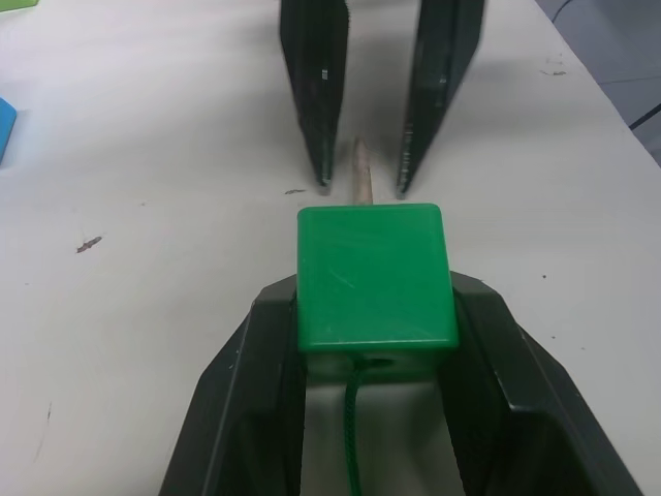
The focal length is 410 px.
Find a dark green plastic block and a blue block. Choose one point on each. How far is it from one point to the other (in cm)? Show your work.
Dark green plastic block: pixel (375, 286), depth ≈ 7.4 cm
Blue block: pixel (7, 114), depth ≈ 14.1 cm
Offset across the image ≈ 13.3 cm
Depth offset = 14.1 - 7.4 = 6.7 cm
Distance = sqrt(offset across the image^2 + depth offset^2) = sqrt(13.3^2 + 6.7^2) = 14.9 cm
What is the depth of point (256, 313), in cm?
7.4
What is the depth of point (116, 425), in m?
0.090
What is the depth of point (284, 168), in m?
0.123
